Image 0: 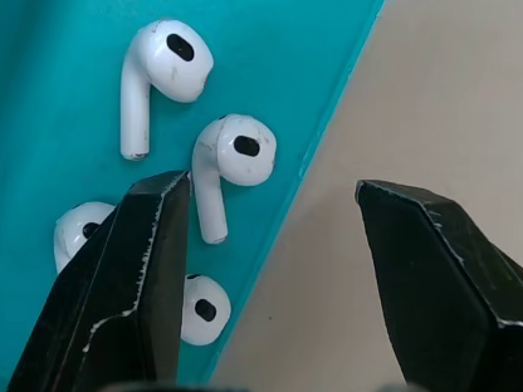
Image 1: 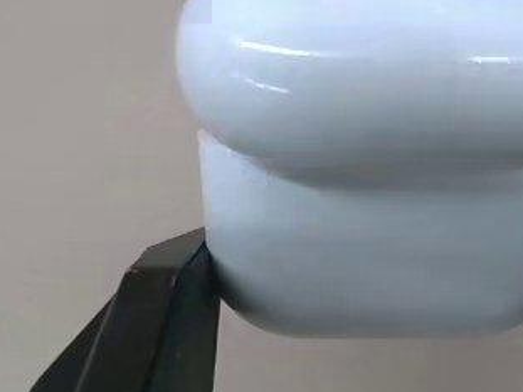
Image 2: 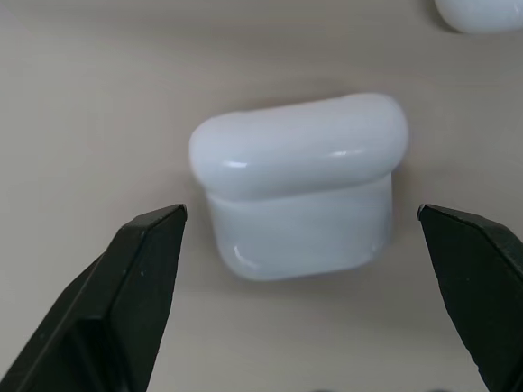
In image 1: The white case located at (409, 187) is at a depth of 74 millimeters.
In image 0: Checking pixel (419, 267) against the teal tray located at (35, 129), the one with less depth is pixel (419, 267).
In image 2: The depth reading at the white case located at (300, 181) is 83 millimeters.
